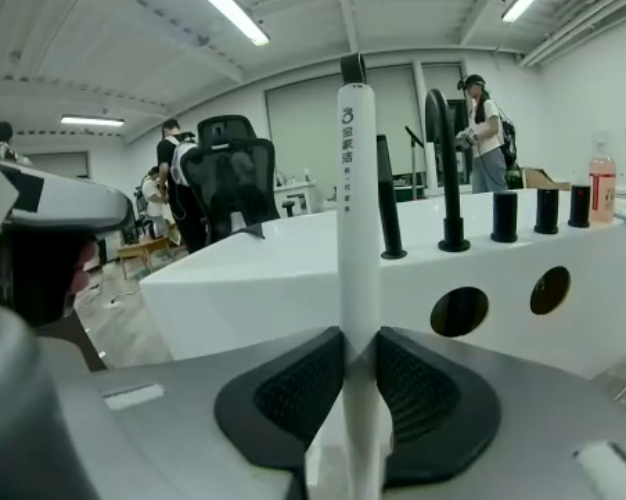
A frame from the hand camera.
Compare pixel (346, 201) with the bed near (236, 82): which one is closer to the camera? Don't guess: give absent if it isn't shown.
absent
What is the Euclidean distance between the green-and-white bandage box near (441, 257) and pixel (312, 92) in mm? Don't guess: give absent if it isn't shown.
absent
Taking depth into account, what's the distance between the bathtub near (513, 277) and pixel (522, 147) in mm? Don't guess: give absent if it isn't shown.
Around 3835 mm, point to point.
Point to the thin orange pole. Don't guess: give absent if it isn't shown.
absent
